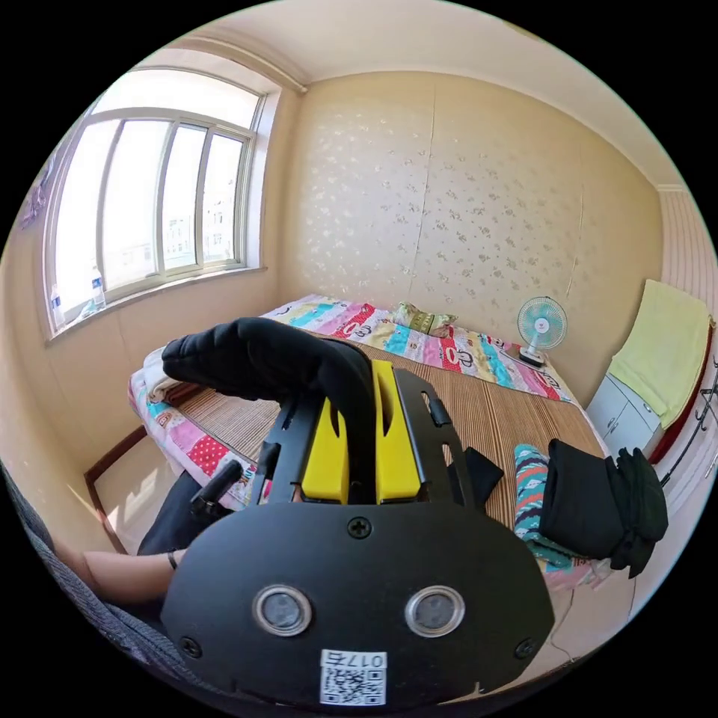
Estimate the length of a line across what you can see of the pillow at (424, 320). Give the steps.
Actual size: about 51.8 cm
Edge pixels: (395, 312), (449, 327)
Size in pixels = sqrt((449 - 395)^2 + (327 - 312)^2) = 56 px
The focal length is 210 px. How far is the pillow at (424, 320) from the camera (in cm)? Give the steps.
Distance = focal length * actual size / size in pixels = 210 * 51.8 / 56 = 194.2 cm
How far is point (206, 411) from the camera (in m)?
0.78
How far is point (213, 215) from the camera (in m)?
1.51
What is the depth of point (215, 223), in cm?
157.9
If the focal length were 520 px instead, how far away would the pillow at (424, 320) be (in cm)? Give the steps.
Distance = focal length * actual size / size in pixels = 520 * 51.8 / 56 = 481.0 cm
